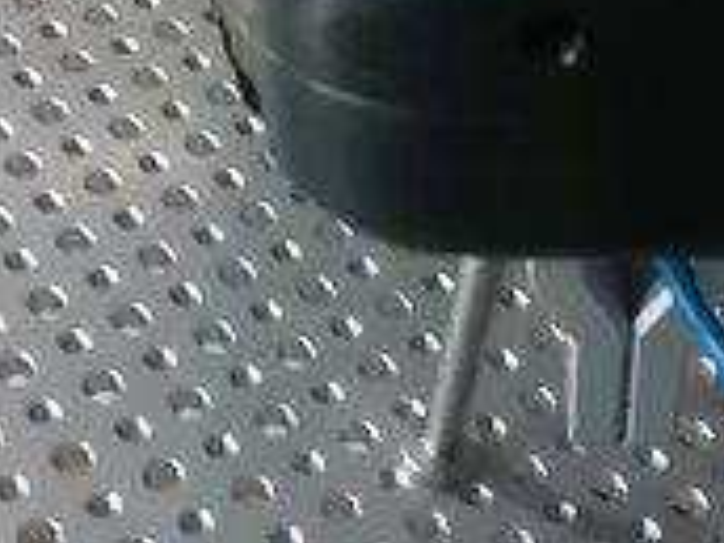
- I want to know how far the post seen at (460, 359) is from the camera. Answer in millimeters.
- 263 mm
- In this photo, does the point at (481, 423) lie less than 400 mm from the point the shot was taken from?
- yes
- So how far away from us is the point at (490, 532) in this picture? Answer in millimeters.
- 288 mm
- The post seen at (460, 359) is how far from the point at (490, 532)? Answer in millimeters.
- 49 mm
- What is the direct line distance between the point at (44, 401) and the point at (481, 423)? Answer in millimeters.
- 101 mm
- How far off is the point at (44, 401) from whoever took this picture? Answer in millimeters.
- 303 mm
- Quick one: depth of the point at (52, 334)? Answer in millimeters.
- 314 mm
